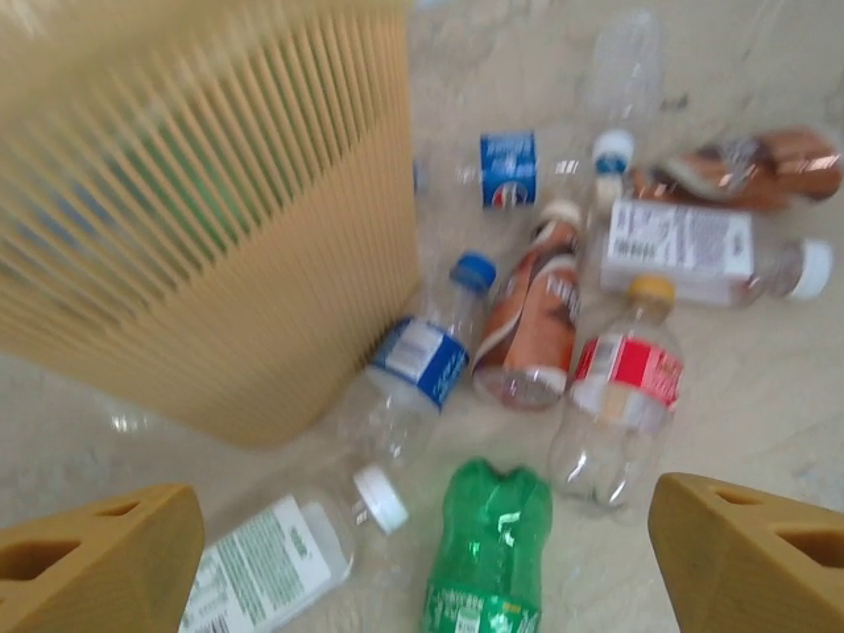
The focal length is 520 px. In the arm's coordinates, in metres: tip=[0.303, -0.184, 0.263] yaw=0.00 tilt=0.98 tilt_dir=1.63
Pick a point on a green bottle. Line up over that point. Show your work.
Green bottle: at (489, 541)
Going straight down, the gripper lands at: (453, 569)
Error right in the picture: about 0.019 m
Error up in the picture: about 0.013 m
Picture right, in the arm's axes = (cos(yaw), sin(yaw)) = (cos(0.00), sin(0.00)) = (1.000, 0.000)
Picture up, in the arm's axes = (-sin(yaw), cos(yaw)) = (0.000, 1.000)
Move = error right * picture right + error up * picture up = 0.019 * (1.000, 0.000) + 0.013 * (0.000, 1.000) = (0.019, 0.013) m
Goal = tip + move = (0.303, -0.184) + (0.019, 0.013) = (0.322, -0.171) m
Distance to move = sqrt(0.019^2 + 0.013^2) = 0.023 m
Lined up before the move (within 0.02 m)? 0.023 >= 0.02, so no
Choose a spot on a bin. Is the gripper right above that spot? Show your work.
Bin: at (198, 226)
Going straight down, the gripper lands at: (453, 569)
Error right in the picture: about -0.076 m
Error up in the picture: about 0.091 m
Picture right, in the arm's axes = (cos(yaw), sin(yaw)) = (cos(0.00), sin(0.00)) = (1.000, 0.000)
Picture up, in the arm's axes = (-sin(yaw), cos(yaw)) = (0.000, 1.000)
Move = error right * picture right + error up * picture up = -0.076 * (1.000, 0.000) + 0.091 * (0.000, 1.000) = (-0.076, 0.091) m
Goal = tip + move = (0.303, -0.184) + (-0.076, 0.091) = (0.227, -0.093) m
Distance to move = sqrt((-0.076)^2 + 0.091^2) = 0.119 m
Lined up (within 0.02 m)? 0.119 >= 0.02, so no
